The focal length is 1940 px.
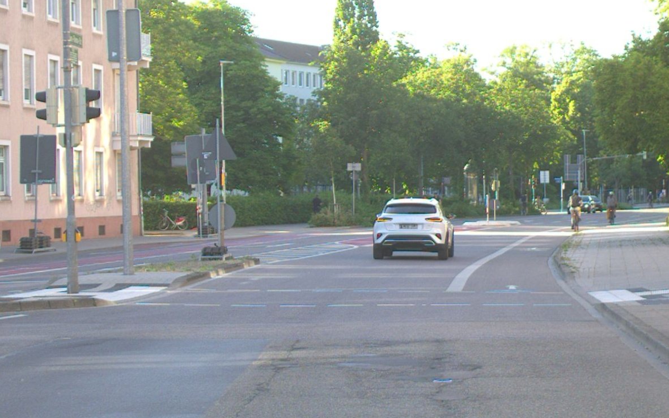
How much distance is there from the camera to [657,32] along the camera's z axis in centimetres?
5755

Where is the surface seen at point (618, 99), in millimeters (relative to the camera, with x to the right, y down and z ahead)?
(7644, -2927, 52155)

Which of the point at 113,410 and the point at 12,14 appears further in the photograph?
the point at 12,14

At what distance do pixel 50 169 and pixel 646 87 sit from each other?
2184cm

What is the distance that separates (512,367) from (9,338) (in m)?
5.83

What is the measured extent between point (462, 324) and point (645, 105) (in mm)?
31207

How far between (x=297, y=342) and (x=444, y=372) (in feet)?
11.3

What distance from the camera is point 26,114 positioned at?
229ft

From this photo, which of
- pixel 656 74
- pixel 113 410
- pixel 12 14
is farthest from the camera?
pixel 12 14

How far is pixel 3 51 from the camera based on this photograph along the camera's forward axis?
6679cm

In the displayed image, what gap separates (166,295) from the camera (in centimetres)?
2875

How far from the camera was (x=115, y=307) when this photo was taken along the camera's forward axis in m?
25.7

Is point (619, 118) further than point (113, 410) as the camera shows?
Yes

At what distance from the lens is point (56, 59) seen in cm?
7320

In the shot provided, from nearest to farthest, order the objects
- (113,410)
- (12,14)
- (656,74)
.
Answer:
(113,410) → (656,74) → (12,14)

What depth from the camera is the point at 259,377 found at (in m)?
16.4

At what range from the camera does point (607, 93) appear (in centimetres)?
5221

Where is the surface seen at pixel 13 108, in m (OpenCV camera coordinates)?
(-11.30, -3.53, 68.51)

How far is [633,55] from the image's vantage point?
52.1 metres

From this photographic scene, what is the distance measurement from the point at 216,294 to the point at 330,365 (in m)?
11.5

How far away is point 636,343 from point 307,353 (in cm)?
344

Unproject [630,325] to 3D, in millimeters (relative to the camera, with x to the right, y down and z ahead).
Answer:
(3408, 1336, 22349)

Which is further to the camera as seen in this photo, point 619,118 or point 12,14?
point 12,14
